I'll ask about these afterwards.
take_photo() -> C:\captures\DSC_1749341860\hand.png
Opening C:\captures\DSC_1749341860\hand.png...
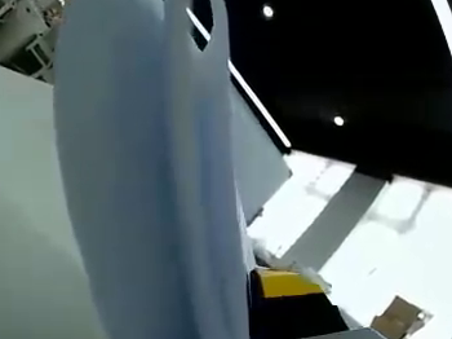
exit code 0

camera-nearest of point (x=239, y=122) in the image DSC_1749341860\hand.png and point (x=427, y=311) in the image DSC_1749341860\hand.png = Point (x=239, y=122) in the image DSC_1749341860\hand.png.
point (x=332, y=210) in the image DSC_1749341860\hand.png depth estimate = 11.4 ft.
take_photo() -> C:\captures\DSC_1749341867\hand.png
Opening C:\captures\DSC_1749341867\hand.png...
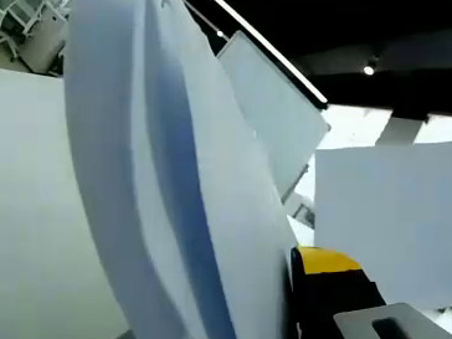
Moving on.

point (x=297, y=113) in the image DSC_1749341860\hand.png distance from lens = 14.0 ft.
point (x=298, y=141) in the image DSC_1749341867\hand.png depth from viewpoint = 5.1 ft.
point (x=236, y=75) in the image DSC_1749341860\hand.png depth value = 14.4 ft.
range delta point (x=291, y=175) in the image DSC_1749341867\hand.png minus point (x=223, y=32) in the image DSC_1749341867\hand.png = -11.2 ft.
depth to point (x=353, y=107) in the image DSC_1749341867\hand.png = 13.5 ft.
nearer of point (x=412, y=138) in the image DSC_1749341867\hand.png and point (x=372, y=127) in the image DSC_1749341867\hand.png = Point (x=412, y=138) in the image DSC_1749341867\hand.png.
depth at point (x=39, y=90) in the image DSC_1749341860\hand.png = 1.3 ft.
